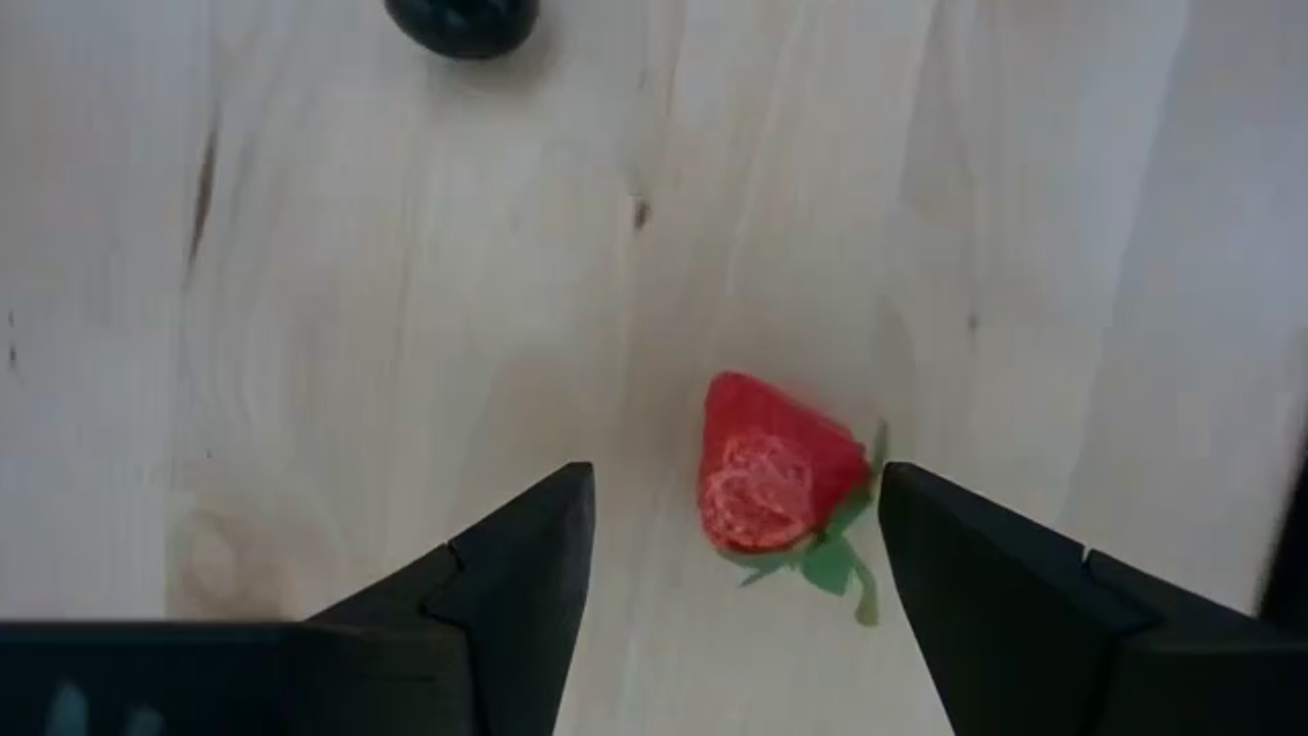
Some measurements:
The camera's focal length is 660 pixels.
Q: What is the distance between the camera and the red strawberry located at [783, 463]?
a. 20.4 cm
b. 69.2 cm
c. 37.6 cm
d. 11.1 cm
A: d
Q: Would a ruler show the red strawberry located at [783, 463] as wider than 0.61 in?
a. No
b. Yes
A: b
